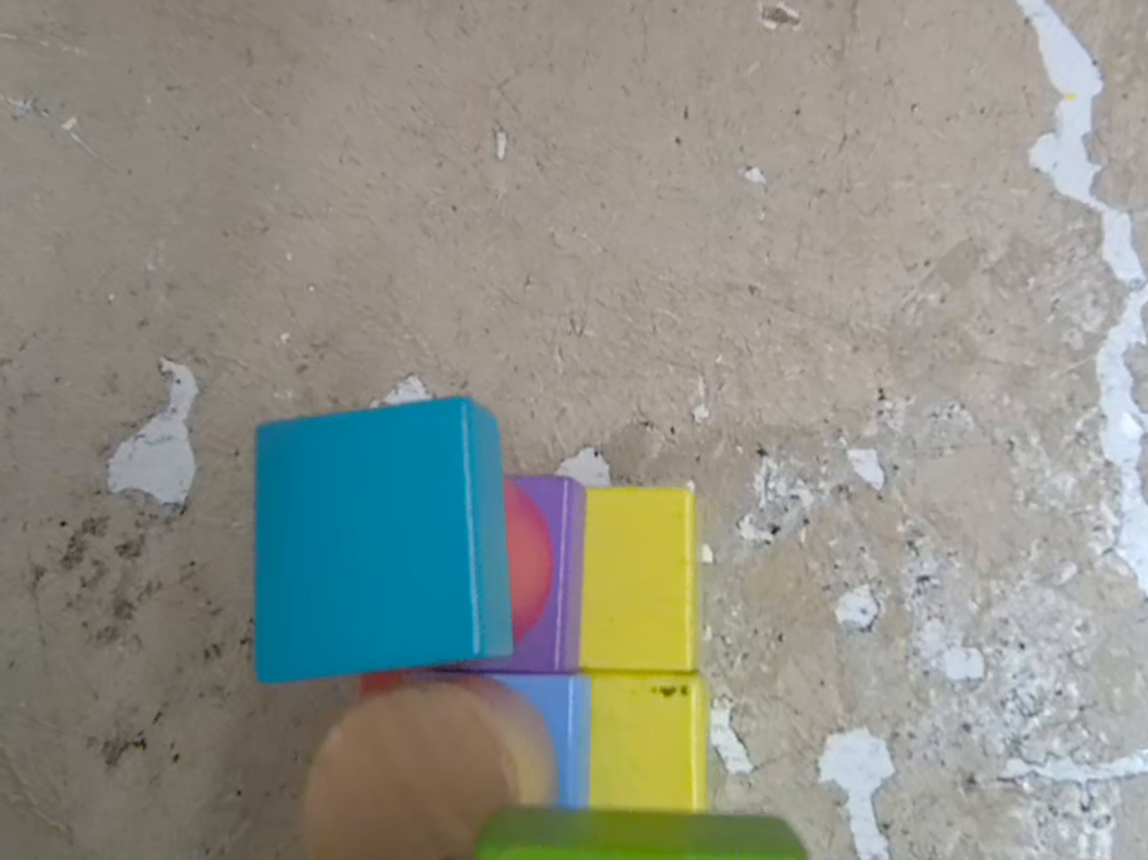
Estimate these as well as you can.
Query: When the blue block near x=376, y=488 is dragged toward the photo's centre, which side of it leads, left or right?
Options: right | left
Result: right
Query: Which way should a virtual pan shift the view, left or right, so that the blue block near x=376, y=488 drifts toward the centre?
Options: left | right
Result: left
